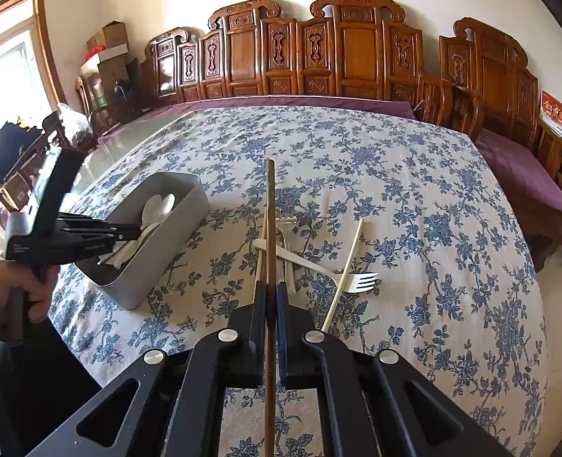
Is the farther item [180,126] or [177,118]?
[177,118]

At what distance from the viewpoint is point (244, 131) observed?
1.841ft

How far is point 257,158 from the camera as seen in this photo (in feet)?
1.45

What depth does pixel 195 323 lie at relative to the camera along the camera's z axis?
0.735ft

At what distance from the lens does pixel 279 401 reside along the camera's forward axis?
16.4 centimetres

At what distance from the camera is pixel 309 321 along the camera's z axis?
0.306 feet

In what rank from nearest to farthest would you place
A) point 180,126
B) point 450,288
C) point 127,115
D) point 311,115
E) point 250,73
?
1. point 450,288
2. point 311,115
3. point 180,126
4. point 250,73
5. point 127,115

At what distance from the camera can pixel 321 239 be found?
11.42 inches

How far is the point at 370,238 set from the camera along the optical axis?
11.15 inches

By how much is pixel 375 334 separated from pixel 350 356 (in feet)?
0.52

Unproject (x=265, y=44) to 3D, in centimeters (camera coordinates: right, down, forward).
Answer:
(-8.0, -110.0, 110.7)

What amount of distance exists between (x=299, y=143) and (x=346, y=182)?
0.554 ft

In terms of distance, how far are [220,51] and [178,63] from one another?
0.40m

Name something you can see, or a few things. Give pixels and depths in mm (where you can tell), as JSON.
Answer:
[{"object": "tray", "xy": [180, 237], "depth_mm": 293}, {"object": "brown chopstick", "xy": [270, 210]}, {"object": "purple bench", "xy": [518, 167]}, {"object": "blue floral cloth", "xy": [407, 210], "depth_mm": 311}, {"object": "white fork", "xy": [357, 279], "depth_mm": 237}]

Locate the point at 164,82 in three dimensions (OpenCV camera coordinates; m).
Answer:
(-0.923, -1.185, 1.475)

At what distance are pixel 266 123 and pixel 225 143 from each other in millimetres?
141

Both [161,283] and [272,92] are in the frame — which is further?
[272,92]

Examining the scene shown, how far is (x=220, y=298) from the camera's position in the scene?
0.803 feet
